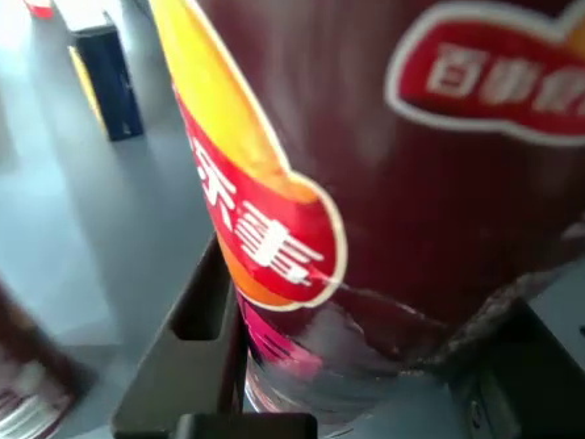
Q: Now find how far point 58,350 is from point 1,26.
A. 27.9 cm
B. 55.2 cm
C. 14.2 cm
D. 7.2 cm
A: B
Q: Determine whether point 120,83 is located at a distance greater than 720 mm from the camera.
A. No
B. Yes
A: A
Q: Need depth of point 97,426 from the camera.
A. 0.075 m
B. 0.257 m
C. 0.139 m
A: B
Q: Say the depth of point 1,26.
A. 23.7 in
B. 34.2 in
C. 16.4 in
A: A
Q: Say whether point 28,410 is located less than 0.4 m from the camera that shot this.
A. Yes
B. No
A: A
